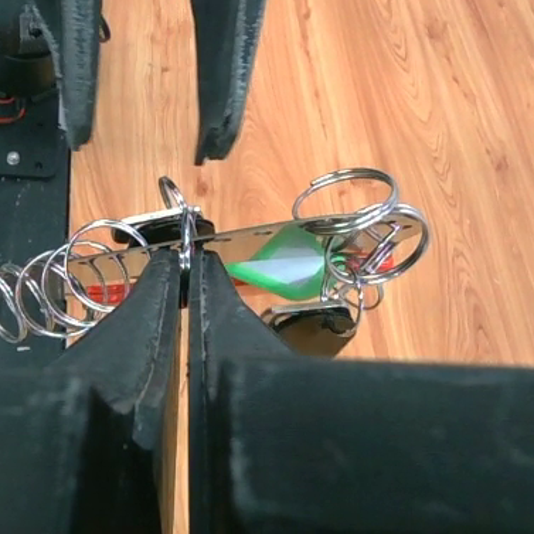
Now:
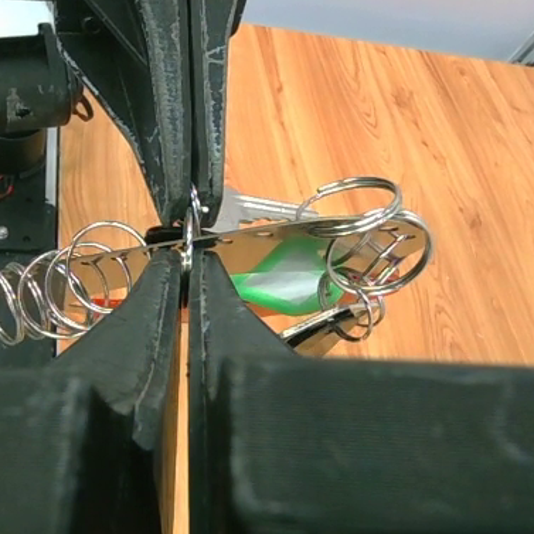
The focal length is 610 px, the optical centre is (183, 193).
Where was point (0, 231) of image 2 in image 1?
[11, 157]
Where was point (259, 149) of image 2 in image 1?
[282, 79]
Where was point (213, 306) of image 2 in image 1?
on the gripper
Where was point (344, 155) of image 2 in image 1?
[371, 89]
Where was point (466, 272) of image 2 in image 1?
[488, 217]
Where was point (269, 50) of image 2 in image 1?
out of view
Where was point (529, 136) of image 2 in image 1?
out of view
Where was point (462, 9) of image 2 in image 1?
out of view
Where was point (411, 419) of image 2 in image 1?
on the gripper
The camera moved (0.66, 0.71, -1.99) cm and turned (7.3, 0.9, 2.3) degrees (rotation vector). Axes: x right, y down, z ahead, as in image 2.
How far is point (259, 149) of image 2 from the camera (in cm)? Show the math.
Same point in image 1: (282, 79)
Lens distortion: small
Without the rotation = (282, 79) rotated by (-7.3, -0.9, -2.3) degrees = (268, 155)
Shift in x = 268 - 259 = 9 px, too small to triangulate
Estimated depth ≈ 66.1 cm
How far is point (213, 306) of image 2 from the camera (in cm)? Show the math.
Same point in image 1: it moves with the camera, so can't triangulate
Estimated depth ≈ 10.4 cm
